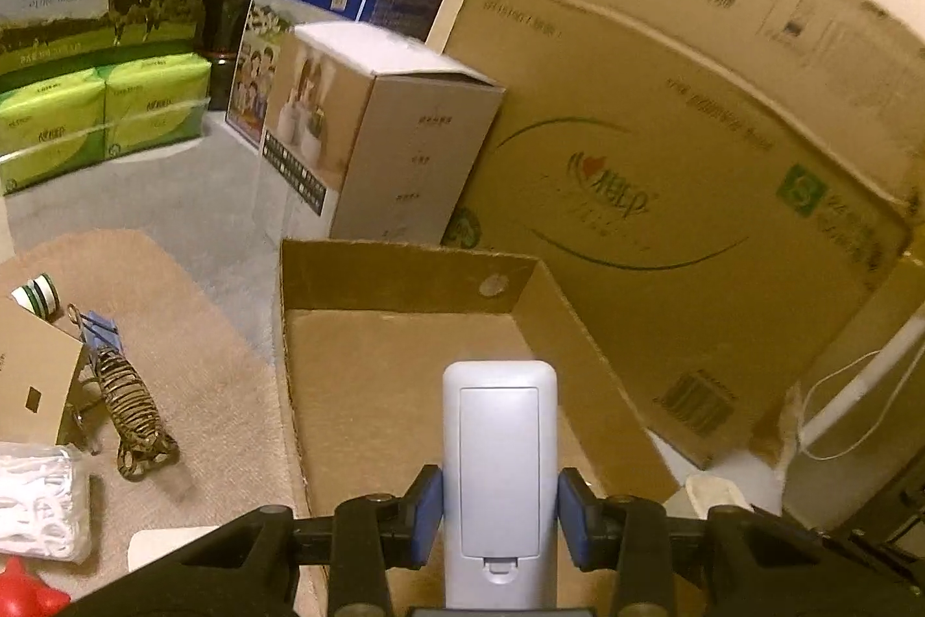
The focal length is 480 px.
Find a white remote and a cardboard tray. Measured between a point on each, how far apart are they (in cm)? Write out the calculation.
White remote: pixel (499, 407), depth ≈ 14.1 cm
Cardboard tray: pixel (376, 319), depth ≈ 36.3 cm
Offset across the image ≈ 10.6 cm
Depth offset = 36.3 - 14.1 = 22.2 cm
Distance = sqrt(offset across the image^2 + depth offset^2) = sqrt(10.6^2 + 22.2^2) = 24.6 cm
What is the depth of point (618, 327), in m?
0.385
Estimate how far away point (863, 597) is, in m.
0.052
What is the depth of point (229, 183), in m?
0.410
